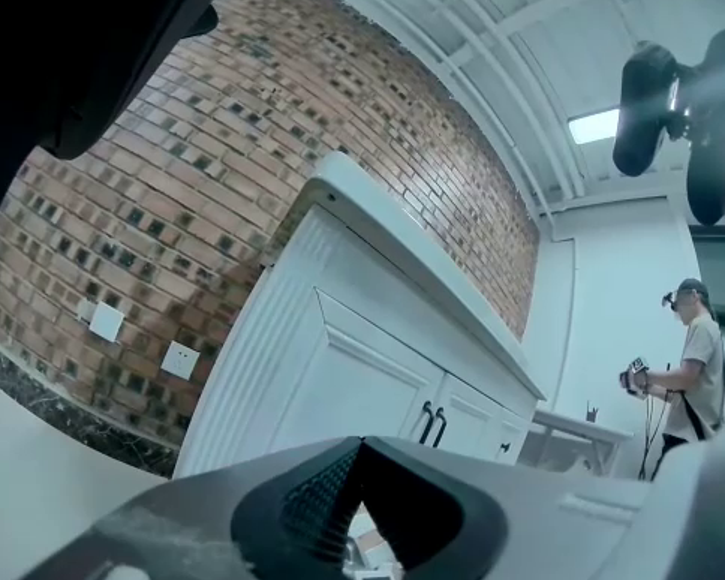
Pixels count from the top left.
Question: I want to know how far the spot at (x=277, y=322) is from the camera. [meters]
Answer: 0.235 meters.

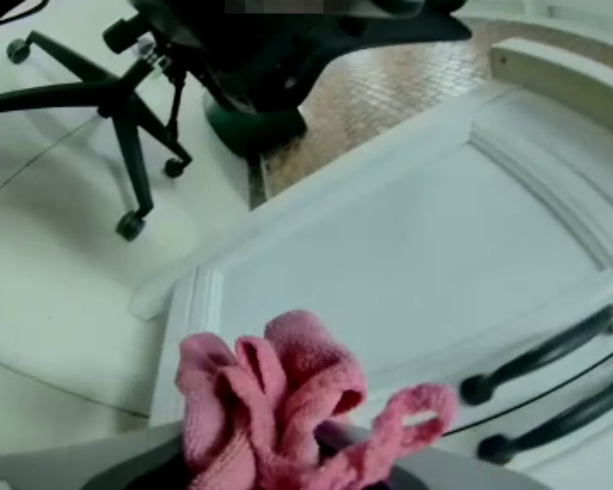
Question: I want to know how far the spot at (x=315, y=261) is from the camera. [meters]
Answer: 0.271 meters.

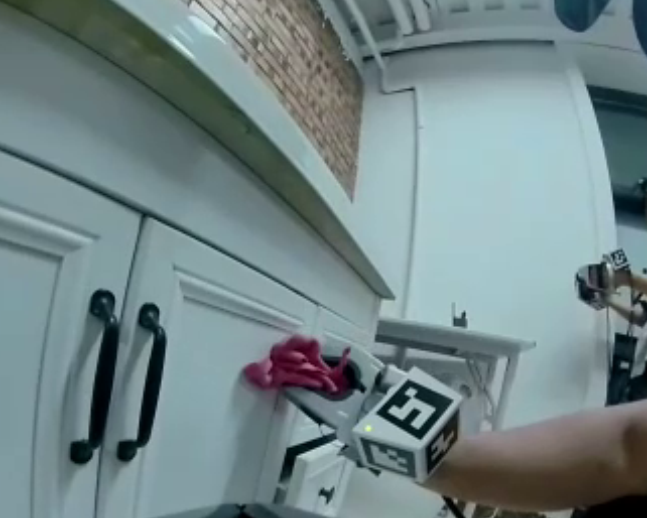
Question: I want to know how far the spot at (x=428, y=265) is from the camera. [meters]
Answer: 1.654 meters.

